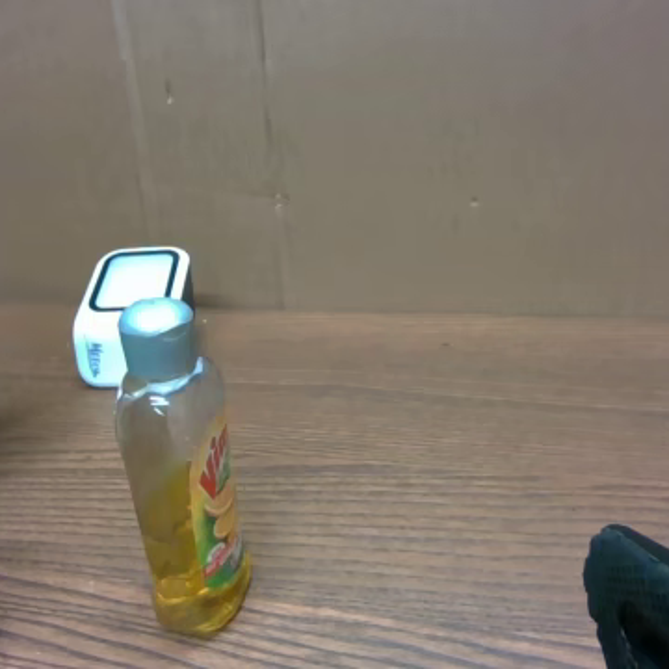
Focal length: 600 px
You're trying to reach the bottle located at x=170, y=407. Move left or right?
left
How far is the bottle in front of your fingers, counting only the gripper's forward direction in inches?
5.6 in
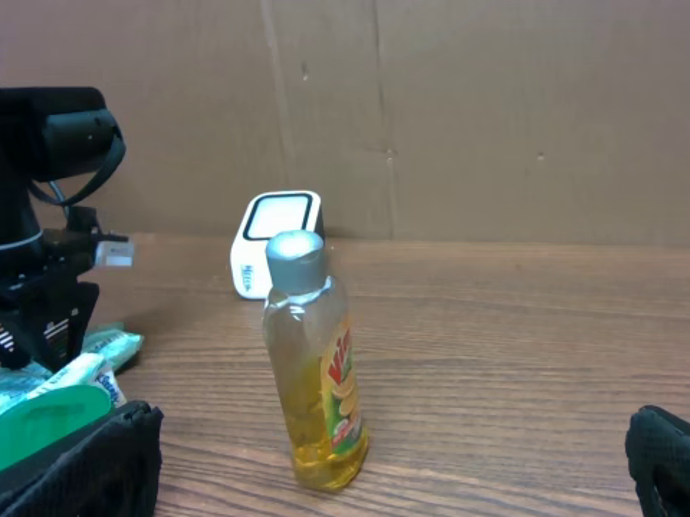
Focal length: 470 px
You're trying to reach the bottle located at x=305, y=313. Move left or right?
left
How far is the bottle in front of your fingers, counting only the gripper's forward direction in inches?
5.6 in
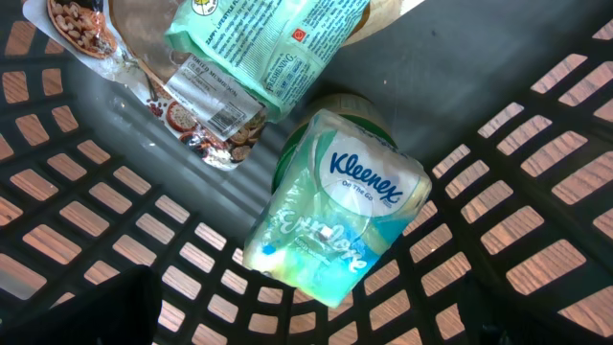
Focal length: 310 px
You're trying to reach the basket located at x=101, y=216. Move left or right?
left
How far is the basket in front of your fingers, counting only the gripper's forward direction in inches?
3.6 in
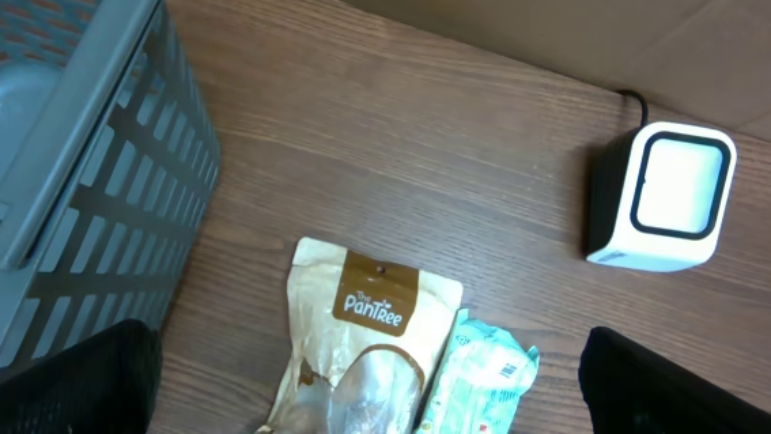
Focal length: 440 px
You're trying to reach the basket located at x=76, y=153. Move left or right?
left
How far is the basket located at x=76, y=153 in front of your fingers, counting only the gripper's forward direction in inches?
2.2 in
